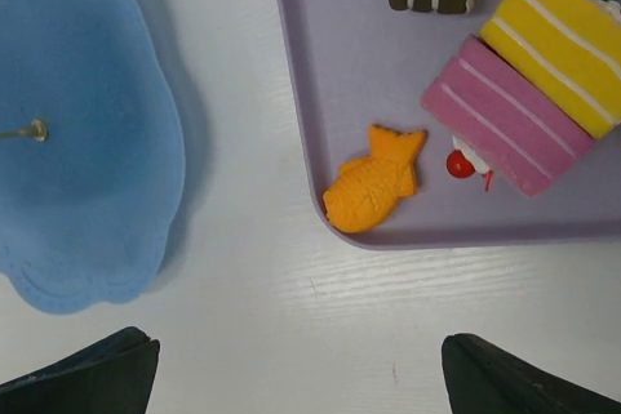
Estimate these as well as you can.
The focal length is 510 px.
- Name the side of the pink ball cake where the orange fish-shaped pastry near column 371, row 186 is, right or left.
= left
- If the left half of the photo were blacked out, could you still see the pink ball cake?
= yes
